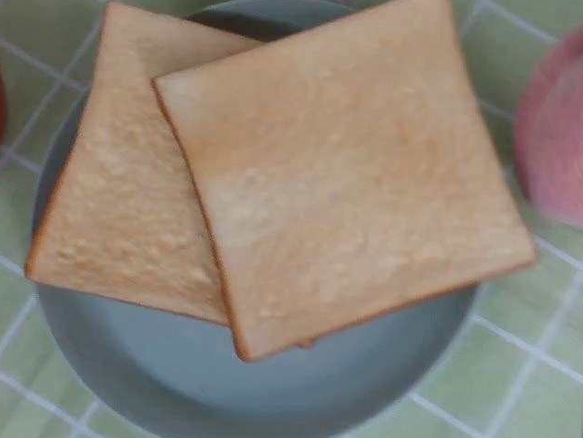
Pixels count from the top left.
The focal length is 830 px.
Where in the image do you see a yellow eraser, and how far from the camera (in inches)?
Can't see any yellow eraser.
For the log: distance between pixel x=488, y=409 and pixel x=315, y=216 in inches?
4 in.
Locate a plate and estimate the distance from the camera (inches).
x=274, y=395, 14 in
